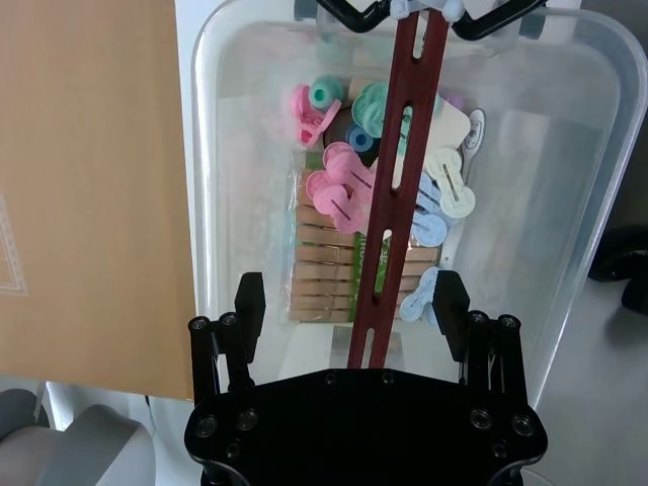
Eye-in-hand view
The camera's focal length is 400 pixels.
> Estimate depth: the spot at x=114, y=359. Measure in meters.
0.505 meters
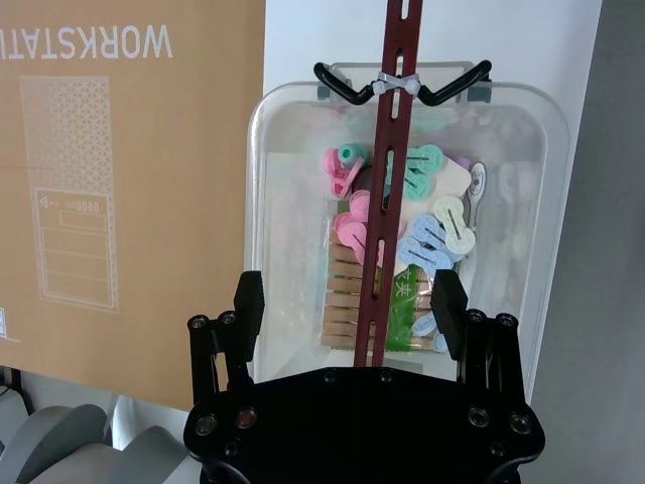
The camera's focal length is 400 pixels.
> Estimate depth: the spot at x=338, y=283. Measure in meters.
0.391 meters
